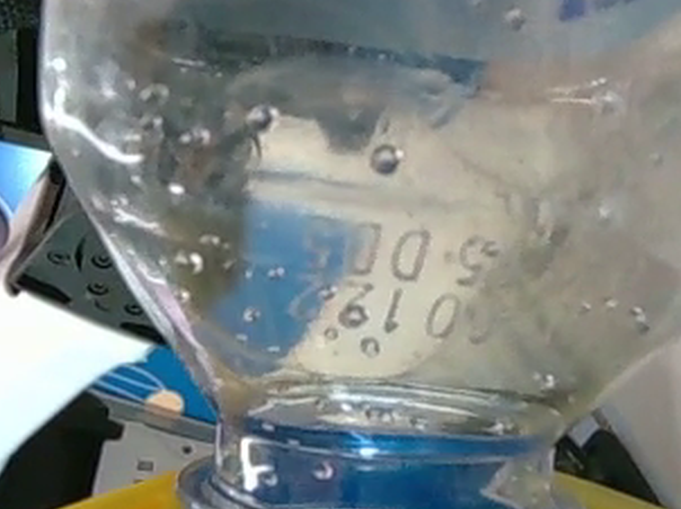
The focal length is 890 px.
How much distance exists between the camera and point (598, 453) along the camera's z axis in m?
0.602

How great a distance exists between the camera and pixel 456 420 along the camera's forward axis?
70 millimetres

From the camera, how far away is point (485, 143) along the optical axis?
0.064m

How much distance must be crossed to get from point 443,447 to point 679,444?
539 millimetres

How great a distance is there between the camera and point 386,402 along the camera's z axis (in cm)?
7.0

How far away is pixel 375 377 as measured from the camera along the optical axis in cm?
7.0

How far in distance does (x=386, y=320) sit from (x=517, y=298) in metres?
0.010

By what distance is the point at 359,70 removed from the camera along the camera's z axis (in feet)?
0.205

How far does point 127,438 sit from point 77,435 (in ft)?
0.093

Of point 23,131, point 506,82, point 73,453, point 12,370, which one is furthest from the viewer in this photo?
point 73,453

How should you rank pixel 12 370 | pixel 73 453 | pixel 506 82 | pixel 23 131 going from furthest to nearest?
pixel 73 453, pixel 12 370, pixel 23 131, pixel 506 82

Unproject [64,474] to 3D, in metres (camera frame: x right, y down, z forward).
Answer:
(-0.133, 0.106, 0.437)

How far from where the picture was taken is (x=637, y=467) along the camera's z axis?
58.4 cm

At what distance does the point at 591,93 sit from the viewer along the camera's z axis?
2.54 inches

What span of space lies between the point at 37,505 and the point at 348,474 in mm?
398

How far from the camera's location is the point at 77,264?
0.857ft

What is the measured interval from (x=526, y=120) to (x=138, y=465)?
16.64 inches

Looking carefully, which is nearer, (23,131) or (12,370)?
(23,131)

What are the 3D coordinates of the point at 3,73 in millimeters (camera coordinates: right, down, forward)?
(-86, -46, 223)

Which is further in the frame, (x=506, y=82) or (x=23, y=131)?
(x=23, y=131)

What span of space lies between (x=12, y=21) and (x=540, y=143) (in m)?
0.176

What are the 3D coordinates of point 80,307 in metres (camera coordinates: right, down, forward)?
(-0.081, 0.016, 0.278)
